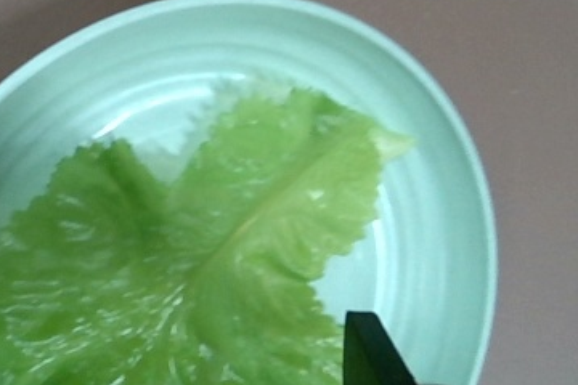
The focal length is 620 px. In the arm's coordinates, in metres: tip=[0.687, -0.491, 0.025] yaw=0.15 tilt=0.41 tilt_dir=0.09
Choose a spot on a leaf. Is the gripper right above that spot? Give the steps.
Leaf: at (180, 321)
Spot straight below the gripper: (148, 330)
Gap right in the picture ≈ 0.009 m
Gap up in the picture ≈ 0.001 m
Picture right, in the arm's axes = (cos(yaw), sin(yaw)) = (cos(0.15), sin(0.15)) = (0.989, 0.149)
Picture up, in the arm's axes = (-sin(yaw), cos(yaw)) = (-0.149, 0.989)
Move = gap right × picture right + gap up × picture up = 0.009 × (0.989, 0.149) + 0.001 × (-0.149, 0.989) = (0.009, 0.002) m
Target = tip + move = (0.687, -0.491) + (0.009, 0.002) = (0.696, -0.489) m
Distance to move = √(0.009² + 0.002²) = 0.009 m
Lined up (within 0.02 m)? 0.009 < 0.02, so yes
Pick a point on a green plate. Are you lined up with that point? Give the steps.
Green plate: at (435, 233)
Spot straight below the gripper: (148, 330)
Gap right in the picture ≈ 0.104 m
Gap up in the picture ≈ 0.013 m
Picture right, in the arm's axes = (cos(yaw), sin(yaw)) = (cos(0.15), sin(0.15)) = (0.989, 0.149)
Picture up, in the arm's axes = (-sin(yaw), cos(yaw)) = (-0.149, 0.989)
Move = gap right × picture right + gap up × picture up = 0.104 × (0.989, 0.149) + 0.013 × (-0.149, 0.989) = (0.101, 0.028) m
Target = tip + move = (0.687, -0.491) + (0.101, 0.028) = (0.788, -0.463) m
Distance to move = √(0.101² + 0.028²) = 0.105 m
Lined up (within 0.02 m)? 0.105 ≥ 0.02, so no
